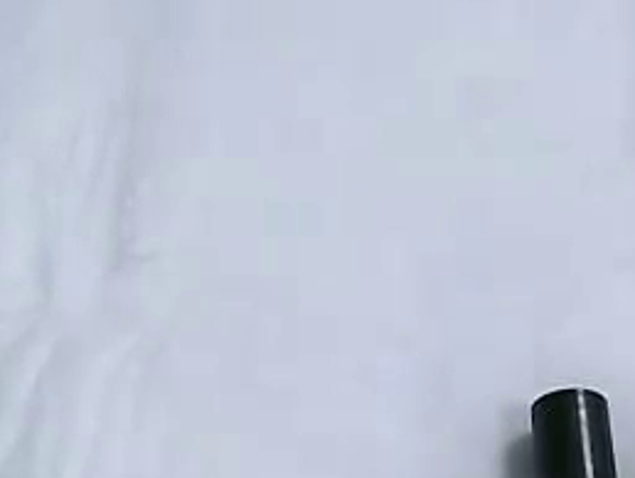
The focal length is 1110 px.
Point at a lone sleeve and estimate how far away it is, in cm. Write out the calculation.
Location: (577, 471)
Opposite edges: (537, 476), (612, 467)
Size in pixels = √((612 − 537)² + (476 − 467)²) = 76 px
Physical size ≈ 1.7 cm
Depth = focal length × physical size ÷ size in pixels = 1110 × 1.7 ÷ 76 = 24.8 cm
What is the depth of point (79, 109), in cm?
33.1
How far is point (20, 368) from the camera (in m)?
0.285
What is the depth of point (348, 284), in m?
0.294
